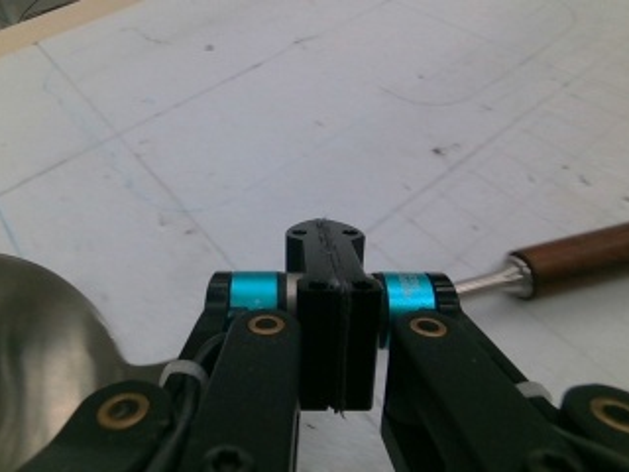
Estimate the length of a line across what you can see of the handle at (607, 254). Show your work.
Actual span: about 1.7 cm
Endpoints: (602, 231), (613, 277)
Span in the image = sqrt((613 - 602)^2 + (277 - 231)^2) = 47 px
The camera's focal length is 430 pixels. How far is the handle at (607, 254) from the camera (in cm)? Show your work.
Depth = focal length * actual span / span in the image = 430 * 1.7 / 47 = 15.6 cm
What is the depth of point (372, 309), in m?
0.073
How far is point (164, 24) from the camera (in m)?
0.285
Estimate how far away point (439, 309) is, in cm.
7.6
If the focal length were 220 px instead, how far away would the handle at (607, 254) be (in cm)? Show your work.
Depth = focal length * actual span / span in the image = 220 * 1.7 / 47 = 8.0 cm
